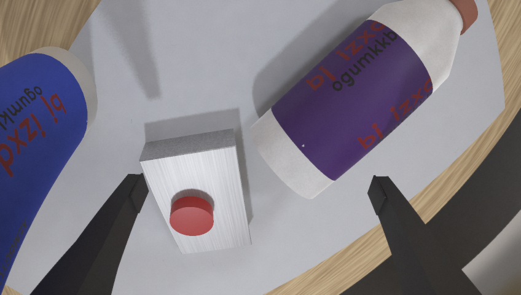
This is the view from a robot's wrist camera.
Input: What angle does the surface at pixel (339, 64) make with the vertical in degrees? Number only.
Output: 16
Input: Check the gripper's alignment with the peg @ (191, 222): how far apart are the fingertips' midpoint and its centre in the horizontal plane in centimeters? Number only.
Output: 5.7
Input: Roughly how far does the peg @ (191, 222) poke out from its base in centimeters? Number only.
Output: 0.9
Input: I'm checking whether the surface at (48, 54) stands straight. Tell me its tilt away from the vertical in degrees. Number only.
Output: 1
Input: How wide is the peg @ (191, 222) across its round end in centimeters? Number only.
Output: 2.7
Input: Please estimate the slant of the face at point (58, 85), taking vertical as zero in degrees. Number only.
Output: 0
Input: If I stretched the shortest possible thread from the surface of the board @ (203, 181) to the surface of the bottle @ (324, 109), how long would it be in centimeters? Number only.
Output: 1.1
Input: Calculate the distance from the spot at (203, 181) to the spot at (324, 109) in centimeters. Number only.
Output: 7.8
